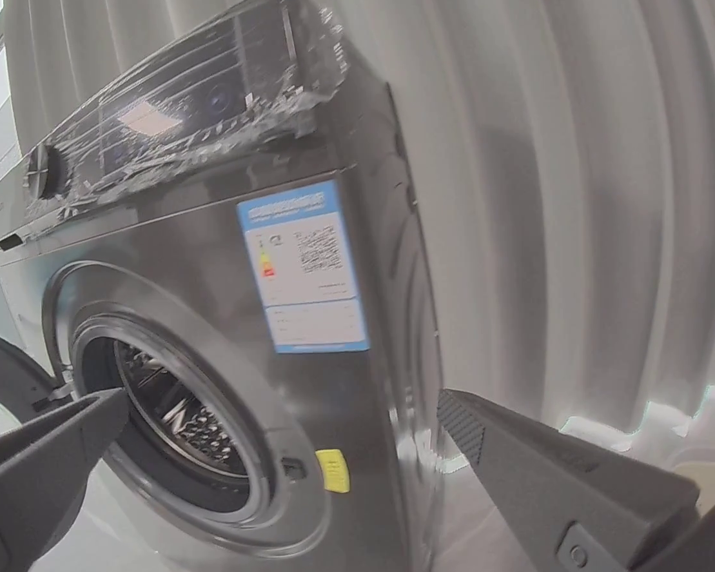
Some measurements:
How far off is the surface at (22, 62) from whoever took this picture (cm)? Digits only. 59.0
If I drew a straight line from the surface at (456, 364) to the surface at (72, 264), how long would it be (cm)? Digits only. 66.7
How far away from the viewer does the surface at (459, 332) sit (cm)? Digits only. 66.5
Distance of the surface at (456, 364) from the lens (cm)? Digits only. 68.4
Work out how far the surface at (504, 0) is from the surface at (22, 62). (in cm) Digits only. 140.7
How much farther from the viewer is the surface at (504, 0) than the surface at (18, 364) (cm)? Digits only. 8.5
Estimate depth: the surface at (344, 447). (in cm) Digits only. 26.0
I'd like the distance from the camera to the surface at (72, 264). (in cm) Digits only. 27.3
